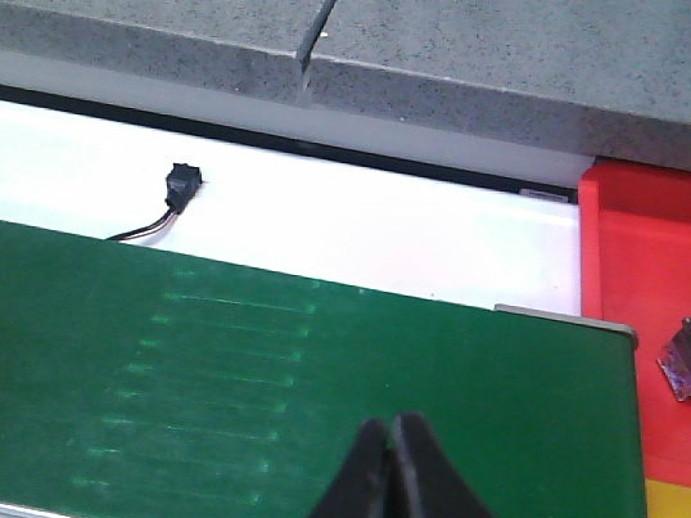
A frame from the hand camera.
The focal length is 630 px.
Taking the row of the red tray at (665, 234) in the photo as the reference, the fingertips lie below it.
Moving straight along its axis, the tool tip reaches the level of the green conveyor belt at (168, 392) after 0.171 m.
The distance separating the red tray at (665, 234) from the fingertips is 0.430 m.
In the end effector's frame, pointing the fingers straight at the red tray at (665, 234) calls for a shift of 0.213 m right and 0.057 m down.
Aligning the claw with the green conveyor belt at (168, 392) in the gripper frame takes 0.107 m left and 0.080 m down.
